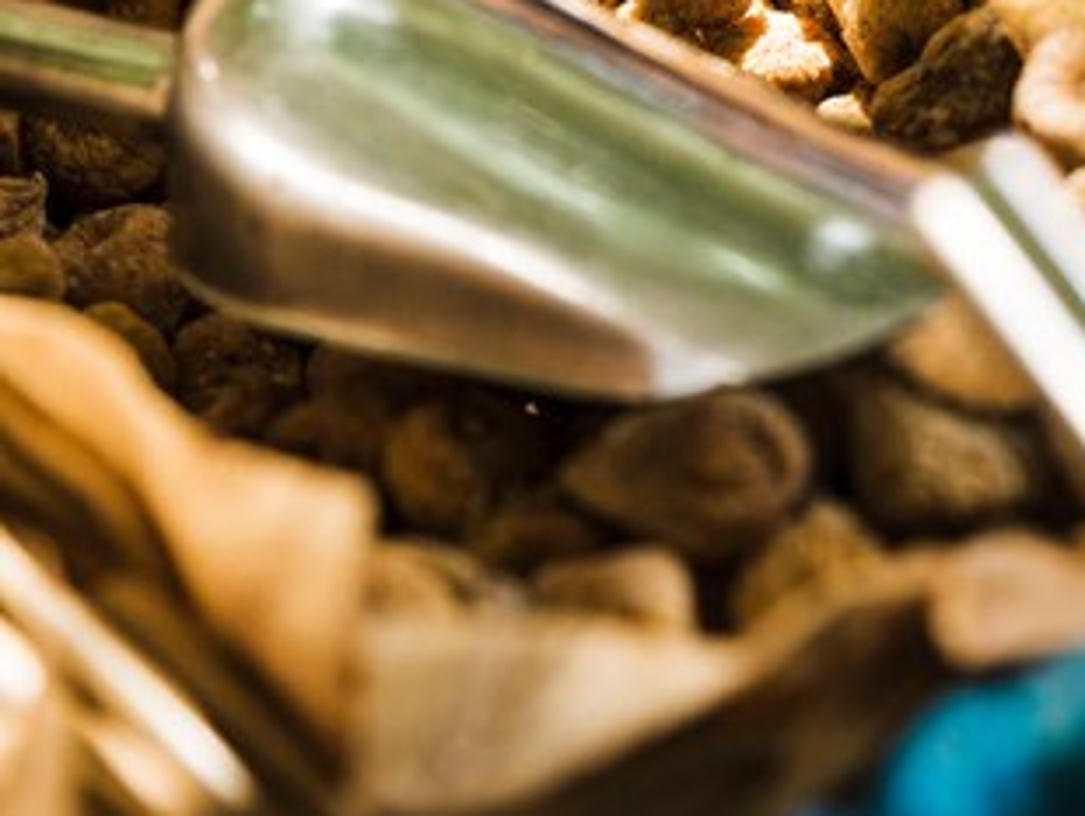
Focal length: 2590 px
Tell me how far it is between the surface at (124, 250) and the dried fig seen at (694, 474).
(A) 0.09 m
(B) 0.21 m
(C) 0.06 m
(D) 0.14 m
Answer:
(D) 0.14 m
Tell me how far it is between the surface at (92, 611) and the surface at (729, 113).
(A) 0.48 m
(B) 0.23 m
(C) 0.97 m
(D) 0.12 m
Answer:
(D) 0.12 m
Estimate how far from the lens the dried fig seen at (694, 474) is.
(A) 0.38 m
(B) 0.73 m
Answer:
(A) 0.38 m
Find the distance between the surface at (729, 113) and the camera.
(A) 1.85 m
(B) 1.10 m
(C) 0.39 m
(D) 0.66 m
Answer:
(C) 0.39 m
